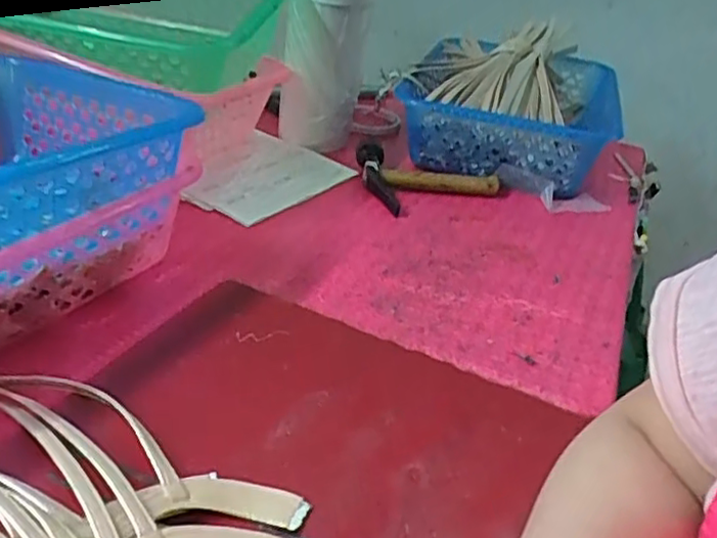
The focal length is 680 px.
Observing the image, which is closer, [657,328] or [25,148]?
[657,328]

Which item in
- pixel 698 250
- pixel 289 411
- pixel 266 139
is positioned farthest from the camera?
pixel 698 250

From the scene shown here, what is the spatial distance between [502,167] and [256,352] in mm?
415

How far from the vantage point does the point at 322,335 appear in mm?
507

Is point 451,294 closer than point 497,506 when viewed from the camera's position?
No

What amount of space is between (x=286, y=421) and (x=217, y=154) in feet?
1.24

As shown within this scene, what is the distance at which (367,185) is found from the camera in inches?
29.30

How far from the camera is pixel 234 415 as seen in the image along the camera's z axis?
16.34 inches

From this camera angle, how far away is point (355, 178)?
768 mm

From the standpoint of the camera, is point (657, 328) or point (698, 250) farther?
point (698, 250)

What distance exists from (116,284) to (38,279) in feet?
0.27

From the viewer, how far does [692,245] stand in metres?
1.52

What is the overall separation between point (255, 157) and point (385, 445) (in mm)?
479

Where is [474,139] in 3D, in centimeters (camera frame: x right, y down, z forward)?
(12.9, -14.4, 75.7)

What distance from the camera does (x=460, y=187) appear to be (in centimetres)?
76.1

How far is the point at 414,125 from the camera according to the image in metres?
0.75

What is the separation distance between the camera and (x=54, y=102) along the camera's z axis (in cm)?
62.5

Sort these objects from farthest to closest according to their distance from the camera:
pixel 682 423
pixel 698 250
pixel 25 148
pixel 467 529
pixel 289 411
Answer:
pixel 698 250 → pixel 25 148 → pixel 289 411 → pixel 467 529 → pixel 682 423

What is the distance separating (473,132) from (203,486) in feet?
1.69

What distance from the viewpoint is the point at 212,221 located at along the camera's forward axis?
0.67 meters

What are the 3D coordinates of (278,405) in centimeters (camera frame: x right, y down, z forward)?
(-5.0, 8.6, 42.9)

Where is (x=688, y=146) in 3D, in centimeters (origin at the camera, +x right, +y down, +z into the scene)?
(70.7, -26.2, 145.2)

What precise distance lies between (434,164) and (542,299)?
24.8 centimetres
